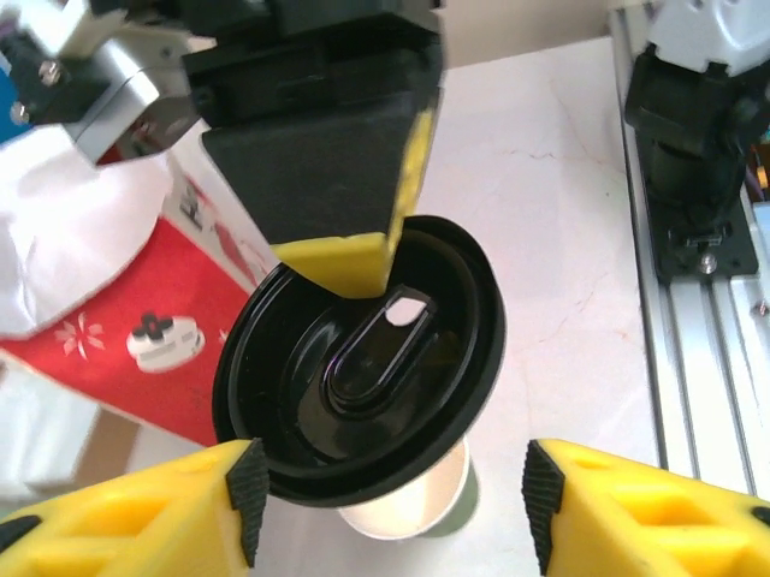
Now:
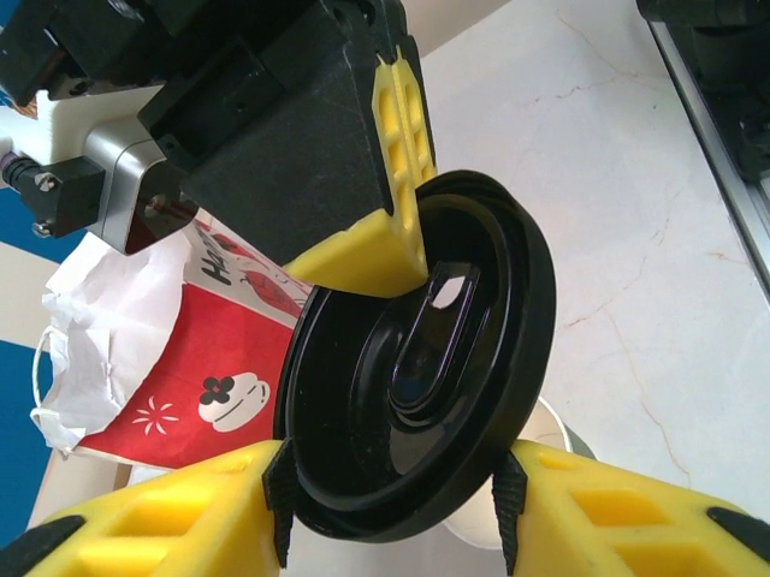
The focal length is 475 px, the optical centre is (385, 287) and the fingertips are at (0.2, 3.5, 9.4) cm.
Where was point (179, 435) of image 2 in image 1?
[99, 362]
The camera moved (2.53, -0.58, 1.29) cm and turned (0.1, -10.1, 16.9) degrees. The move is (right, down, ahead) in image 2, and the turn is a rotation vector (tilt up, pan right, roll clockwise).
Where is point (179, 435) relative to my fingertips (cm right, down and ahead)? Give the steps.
Match in image 1: (99, 362)
Lens distortion: small
Corrected for the turn = (99, 362) rotated by (-0.1, 10.1, -16.9) degrees = (232, 419)
Shift in x = 232 - 179 = 53 px
Pixels from centre = 232 - 385 = -153 px
Depth = (focal length × move right - pixels from centre × move ahead) / shift = (475 × 2.53 - (-153) × 1.29) / 53 = (1201.75 - (-197.37)) / 53 = 1399.12 / 53 = 26.4 cm
Right of the camera ≈ -11.6 cm
Down from the camera ≈ 8.3 cm
Offset = (right, down, depth) - fingertips = (-11.6, 8.3, 26.4) - (0.2, 3.5, 9.4) = (-11.8, 4.8, 17.0) cm
Between the fingers? no
